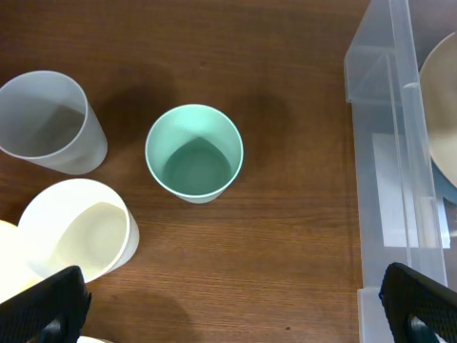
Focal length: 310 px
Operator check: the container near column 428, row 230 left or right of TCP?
From what I can see, right.
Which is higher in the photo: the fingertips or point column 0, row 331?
In the photo, the fingertips appear higher than point column 0, row 331.
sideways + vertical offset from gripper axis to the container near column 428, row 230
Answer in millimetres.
It's 121mm right and 45mm down in the gripper's frame.
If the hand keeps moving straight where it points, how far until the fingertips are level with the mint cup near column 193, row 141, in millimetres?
Close to 220mm.
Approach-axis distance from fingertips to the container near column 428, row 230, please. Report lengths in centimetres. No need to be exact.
The container near column 428, row 230: 9cm.
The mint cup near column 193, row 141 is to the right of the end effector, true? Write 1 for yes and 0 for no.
0
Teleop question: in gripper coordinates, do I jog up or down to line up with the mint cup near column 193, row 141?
In gripper coordinates, pointing straight at the mint cup near column 193, row 141 requires the gripper to move down.
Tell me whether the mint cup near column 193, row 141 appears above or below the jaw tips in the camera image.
The mint cup near column 193, row 141 appears above the jaw tips in the camera image.
